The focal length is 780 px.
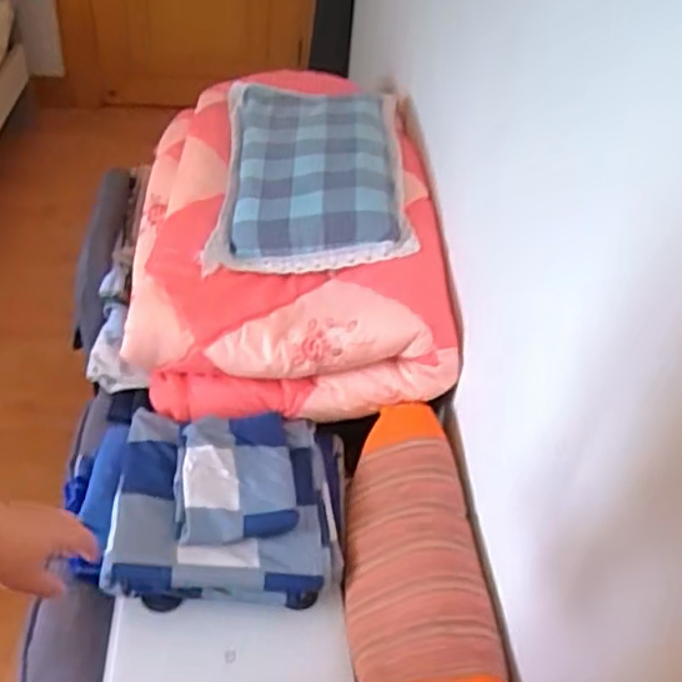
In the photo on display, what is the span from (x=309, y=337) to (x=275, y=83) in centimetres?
77.0

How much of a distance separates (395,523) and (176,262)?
0.518m

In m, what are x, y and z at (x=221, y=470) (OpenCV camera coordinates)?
(-0.167, 0.180, 1.091)

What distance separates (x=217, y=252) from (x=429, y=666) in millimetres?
693

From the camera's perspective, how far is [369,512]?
1.101 metres

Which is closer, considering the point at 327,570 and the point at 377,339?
the point at 327,570

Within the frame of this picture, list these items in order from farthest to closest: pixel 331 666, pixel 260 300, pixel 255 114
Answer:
pixel 255 114 > pixel 260 300 > pixel 331 666

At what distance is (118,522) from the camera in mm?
1039

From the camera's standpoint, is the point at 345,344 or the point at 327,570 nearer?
the point at 327,570

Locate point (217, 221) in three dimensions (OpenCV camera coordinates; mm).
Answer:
(-212, -206, 1321)

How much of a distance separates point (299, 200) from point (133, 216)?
401 mm

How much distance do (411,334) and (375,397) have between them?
131 millimetres

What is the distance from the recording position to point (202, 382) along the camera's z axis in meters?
1.203

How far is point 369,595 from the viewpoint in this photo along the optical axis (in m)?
1.022

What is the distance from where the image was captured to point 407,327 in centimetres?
113.9

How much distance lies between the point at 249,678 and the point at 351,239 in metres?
0.665

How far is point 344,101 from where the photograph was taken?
5.078 feet

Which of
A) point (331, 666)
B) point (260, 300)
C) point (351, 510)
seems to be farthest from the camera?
point (260, 300)

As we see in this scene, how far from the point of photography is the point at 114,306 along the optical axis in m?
1.360

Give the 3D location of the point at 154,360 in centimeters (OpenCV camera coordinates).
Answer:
(-28.4, 2.9, 117.3)

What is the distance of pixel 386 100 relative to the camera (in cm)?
167.1

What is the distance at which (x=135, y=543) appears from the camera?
39.94 inches
